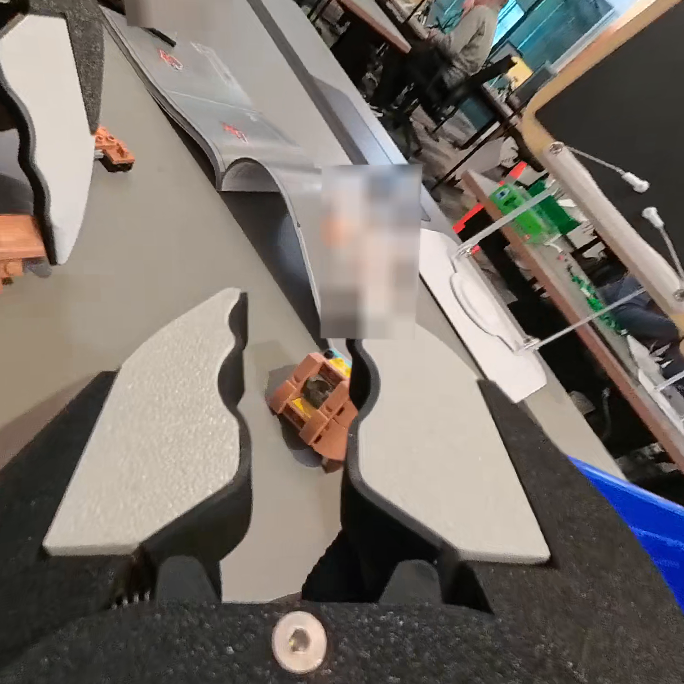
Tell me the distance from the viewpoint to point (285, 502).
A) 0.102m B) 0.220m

B)

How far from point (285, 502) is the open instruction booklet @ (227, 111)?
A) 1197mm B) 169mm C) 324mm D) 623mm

C)

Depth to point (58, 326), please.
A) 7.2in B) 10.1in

A)

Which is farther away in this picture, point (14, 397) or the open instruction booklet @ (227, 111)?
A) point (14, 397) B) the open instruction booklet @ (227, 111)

B)

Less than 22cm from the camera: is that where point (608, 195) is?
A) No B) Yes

A)

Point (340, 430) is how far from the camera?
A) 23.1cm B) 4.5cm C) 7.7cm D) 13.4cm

A)

